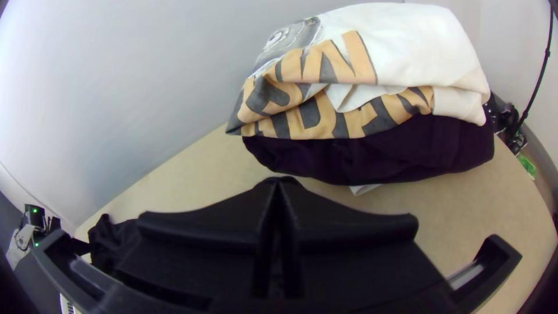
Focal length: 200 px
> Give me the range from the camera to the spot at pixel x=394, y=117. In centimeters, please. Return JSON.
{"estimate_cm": 16.4}
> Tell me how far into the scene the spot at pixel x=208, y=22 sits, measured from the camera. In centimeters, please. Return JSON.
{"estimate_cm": 37.1}
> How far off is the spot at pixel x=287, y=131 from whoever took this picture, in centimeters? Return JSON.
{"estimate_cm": 20.2}
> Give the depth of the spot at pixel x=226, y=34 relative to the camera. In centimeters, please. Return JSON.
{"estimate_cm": 40.4}
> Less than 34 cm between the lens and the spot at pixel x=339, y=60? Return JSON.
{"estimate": true}
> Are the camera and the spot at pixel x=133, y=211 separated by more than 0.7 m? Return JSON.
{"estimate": false}
